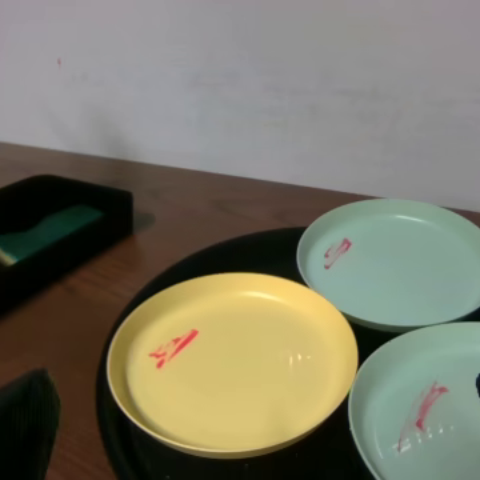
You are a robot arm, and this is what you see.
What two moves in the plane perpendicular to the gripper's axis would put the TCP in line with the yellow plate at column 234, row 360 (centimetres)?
It's 1.9cm to the left and 15.5cm down.
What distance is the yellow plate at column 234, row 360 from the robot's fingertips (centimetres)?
It's 24.9cm.
